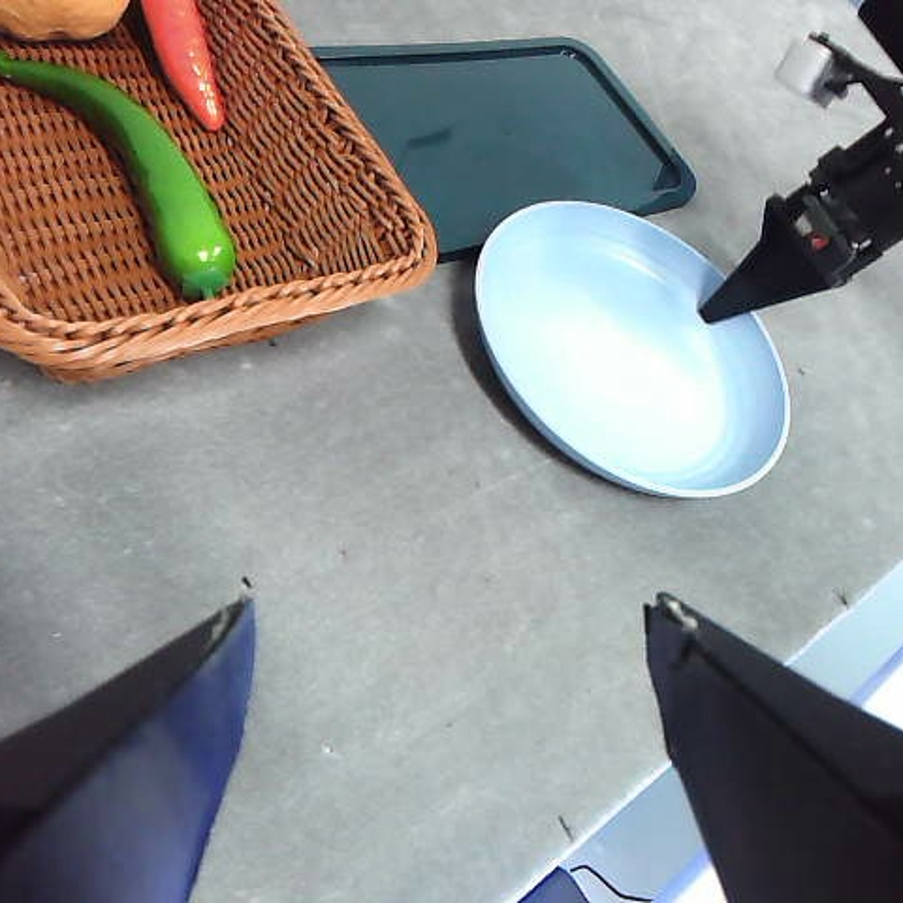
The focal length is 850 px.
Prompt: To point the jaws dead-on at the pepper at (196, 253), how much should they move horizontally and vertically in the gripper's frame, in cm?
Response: 10.9 centimeters left / 2.4 centimeters up.

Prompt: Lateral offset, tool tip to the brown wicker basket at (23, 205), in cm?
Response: 18.8 centimeters left.

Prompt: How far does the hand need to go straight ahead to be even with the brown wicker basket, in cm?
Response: Approximately 28.1 centimeters.

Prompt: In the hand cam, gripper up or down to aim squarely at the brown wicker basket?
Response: Up.

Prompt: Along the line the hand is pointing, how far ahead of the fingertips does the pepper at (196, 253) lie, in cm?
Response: Approximately 26.2 centimeters.

